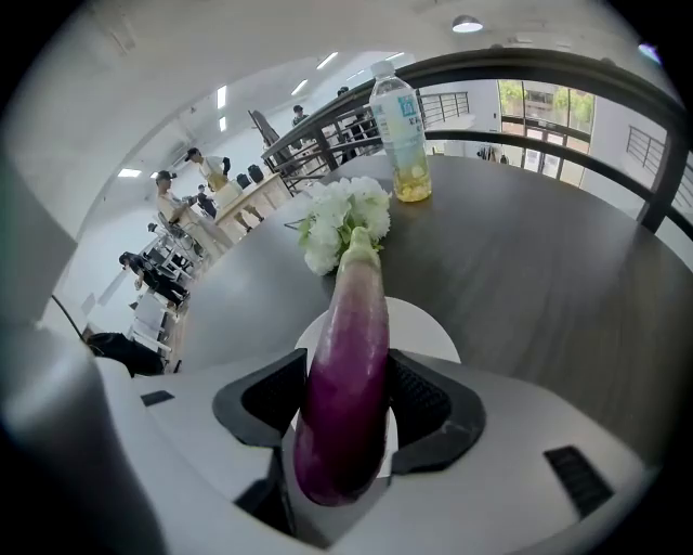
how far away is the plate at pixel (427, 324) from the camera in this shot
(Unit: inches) 5.0 in
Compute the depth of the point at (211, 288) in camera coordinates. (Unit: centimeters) 35.9 cm
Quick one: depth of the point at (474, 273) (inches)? 5.8 in
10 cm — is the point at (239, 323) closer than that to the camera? Nope
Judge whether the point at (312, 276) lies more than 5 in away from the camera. Yep
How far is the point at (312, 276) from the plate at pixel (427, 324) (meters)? 0.166 m
